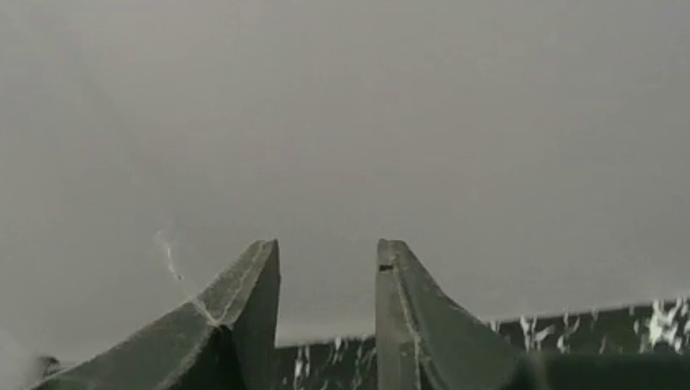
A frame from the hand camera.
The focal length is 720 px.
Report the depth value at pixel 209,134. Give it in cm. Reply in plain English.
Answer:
Pixel 209,134 has a depth from the camera of 73.9 cm.
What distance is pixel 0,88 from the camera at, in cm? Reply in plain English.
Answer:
Along the camera's viewing axis, pixel 0,88 is 76.2 cm out.
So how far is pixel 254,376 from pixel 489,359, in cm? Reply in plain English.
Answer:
distance from pixel 254,376 to pixel 489,359 is roughly 4.8 cm
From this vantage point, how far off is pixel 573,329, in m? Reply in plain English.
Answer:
The camera sees pixel 573,329 at a depth of 0.750 m.
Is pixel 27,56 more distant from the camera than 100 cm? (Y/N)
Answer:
N.
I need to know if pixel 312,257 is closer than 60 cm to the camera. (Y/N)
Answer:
N.
